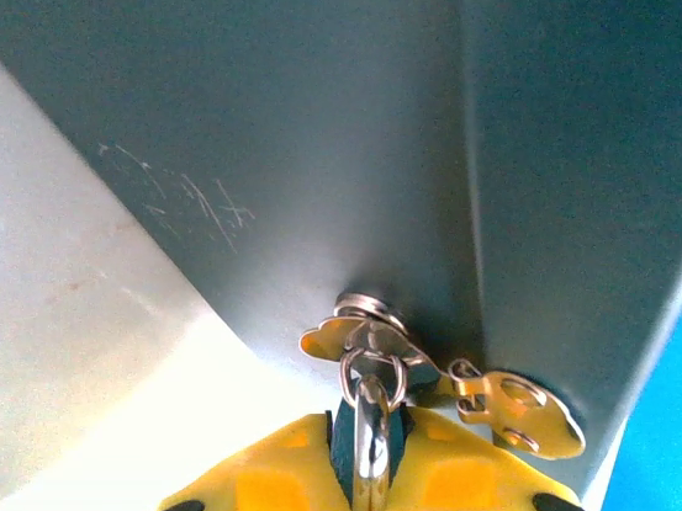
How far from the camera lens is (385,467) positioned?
0.068 m

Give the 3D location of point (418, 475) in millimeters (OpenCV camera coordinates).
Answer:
(11, 32, 69)

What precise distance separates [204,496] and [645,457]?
649 mm

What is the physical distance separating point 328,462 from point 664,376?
621 mm

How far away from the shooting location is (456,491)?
0.070 meters

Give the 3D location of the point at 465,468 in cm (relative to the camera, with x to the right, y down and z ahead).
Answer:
(1.8, 3.1, 7.0)

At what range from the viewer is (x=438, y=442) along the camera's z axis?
0.252 feet

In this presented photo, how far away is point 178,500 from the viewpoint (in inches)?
2.48

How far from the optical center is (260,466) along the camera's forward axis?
0.235 feet

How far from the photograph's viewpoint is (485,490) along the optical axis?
66 millimetres

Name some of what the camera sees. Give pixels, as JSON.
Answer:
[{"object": "padlock", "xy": [370, 397]}, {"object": "dark-blue painted tin", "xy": [333, 142]}, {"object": "brass hasp", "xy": [514, 408]}]

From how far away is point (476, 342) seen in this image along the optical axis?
7.4 centimetres

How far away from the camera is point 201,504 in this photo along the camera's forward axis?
0.062 m
